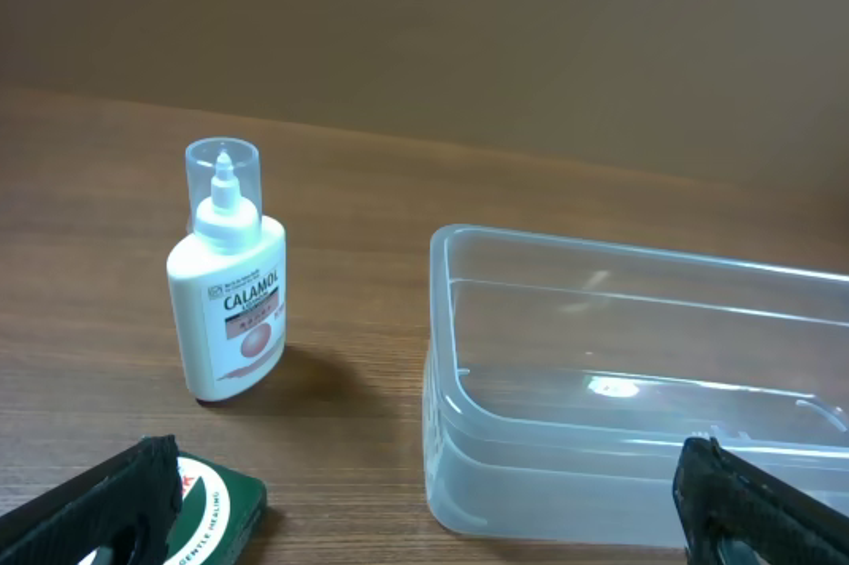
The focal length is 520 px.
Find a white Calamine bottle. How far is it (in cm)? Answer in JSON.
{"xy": [232, 305], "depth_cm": 24.2}
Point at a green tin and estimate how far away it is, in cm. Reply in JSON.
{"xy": [221, 507], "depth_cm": 21.1}
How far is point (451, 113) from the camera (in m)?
0.579
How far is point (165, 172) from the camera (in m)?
0.457
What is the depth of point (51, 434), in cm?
25.2
